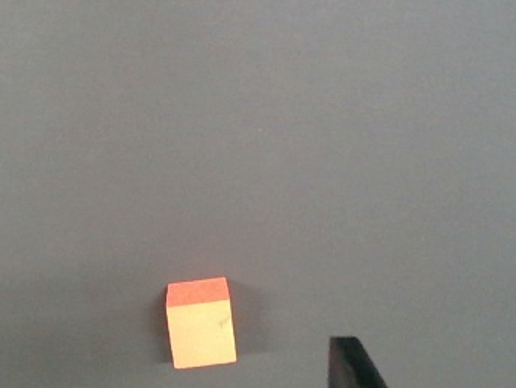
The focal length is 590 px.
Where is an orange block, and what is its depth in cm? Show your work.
Location: (198, 303)
Edges: (195, 281), (204, 366)
Size in the image = sqrt((204 - 195)^2 + (366 - 281)^2) = 85 px
Physical size ≈ 8.1 cm
Depth = focal length * physical size / size in the image = 590 * 8.1 / 85 = 56.2 cm
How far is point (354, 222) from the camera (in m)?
0.601
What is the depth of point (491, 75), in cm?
58.0
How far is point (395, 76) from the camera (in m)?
0.581
